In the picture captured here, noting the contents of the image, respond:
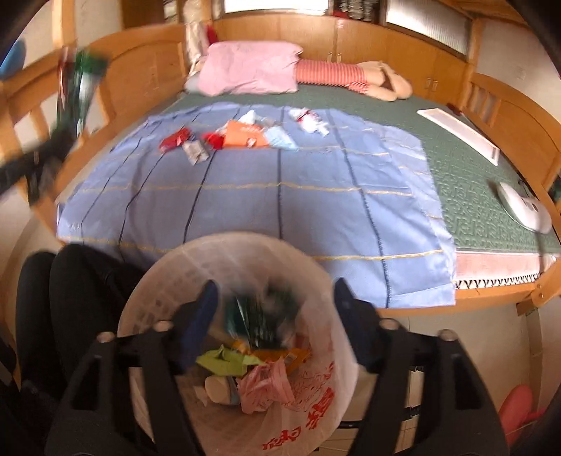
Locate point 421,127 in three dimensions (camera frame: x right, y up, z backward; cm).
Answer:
(61.4, 43.1, -69.9)

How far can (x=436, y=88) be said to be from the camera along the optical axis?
1033 mm

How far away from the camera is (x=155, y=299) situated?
9.94 inches

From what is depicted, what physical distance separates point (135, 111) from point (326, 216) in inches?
35.19

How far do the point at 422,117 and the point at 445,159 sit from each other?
1.462 feet

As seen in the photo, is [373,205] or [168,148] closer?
[373,205]

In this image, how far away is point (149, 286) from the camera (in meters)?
0.247

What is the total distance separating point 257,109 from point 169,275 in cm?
65.4

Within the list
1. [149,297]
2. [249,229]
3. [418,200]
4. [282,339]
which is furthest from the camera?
[418,200]

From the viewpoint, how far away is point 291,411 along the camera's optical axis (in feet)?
0.620

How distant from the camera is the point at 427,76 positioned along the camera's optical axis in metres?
0.989

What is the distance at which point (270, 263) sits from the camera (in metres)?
0.259

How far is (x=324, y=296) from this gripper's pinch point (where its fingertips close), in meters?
0.083

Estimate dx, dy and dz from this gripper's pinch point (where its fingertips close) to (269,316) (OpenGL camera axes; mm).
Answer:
(-14, -92, -168)

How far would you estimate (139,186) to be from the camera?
435mm

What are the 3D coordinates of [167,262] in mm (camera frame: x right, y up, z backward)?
(-146, -45, -258)

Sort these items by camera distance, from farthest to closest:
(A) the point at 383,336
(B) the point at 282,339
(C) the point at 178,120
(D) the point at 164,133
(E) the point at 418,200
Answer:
(C) the point at 178,120
(D) the point at 164,133
(E) the point at 418,200
(B) the point at 282,339
(A) the point at 383,336

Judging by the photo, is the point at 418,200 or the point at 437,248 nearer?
the point at 437,248

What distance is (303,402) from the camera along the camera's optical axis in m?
0.191

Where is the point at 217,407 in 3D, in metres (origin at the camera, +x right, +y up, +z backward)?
(-0.096, -0.288, -0.248)

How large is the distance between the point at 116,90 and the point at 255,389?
1004 mm

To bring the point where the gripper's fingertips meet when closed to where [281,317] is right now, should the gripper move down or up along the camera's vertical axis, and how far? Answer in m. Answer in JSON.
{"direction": "down", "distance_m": 0.095}

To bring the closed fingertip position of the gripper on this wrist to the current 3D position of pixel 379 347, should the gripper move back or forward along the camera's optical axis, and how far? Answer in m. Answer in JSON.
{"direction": "back", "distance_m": 0.065}

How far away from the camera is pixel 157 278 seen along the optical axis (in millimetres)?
254

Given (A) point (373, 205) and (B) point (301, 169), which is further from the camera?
(B) point (301, 169)

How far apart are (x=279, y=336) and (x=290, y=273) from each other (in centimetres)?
12.3
